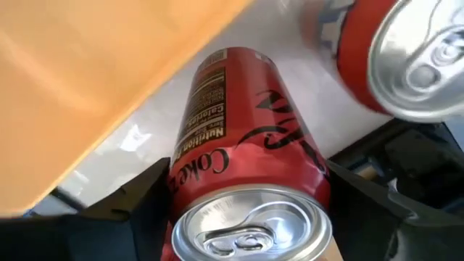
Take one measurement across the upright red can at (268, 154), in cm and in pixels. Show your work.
Physical size ≈ 5.4 cm
Opposite edges: (173, 154), (320, 154)
Size in pixels = 320 - 173 = 147 px
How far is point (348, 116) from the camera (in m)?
0.231
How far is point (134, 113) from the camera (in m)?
0.251
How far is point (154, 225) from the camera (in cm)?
6.9
